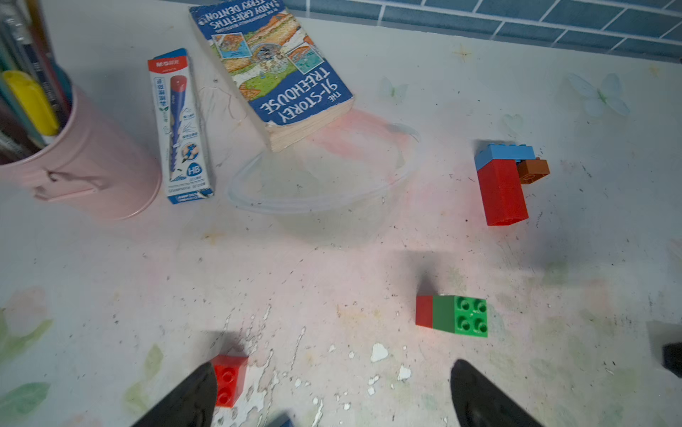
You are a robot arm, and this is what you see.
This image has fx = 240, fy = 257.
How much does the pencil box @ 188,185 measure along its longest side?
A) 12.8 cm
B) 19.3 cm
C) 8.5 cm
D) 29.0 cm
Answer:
B
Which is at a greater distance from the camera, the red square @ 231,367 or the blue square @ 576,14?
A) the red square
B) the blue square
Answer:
B
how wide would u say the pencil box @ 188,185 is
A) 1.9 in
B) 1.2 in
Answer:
A
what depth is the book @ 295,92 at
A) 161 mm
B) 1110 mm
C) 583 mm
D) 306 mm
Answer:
D
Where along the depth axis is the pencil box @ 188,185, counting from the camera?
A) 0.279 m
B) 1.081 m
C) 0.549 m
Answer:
A
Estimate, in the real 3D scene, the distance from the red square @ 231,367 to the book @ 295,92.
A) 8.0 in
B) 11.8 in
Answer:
B
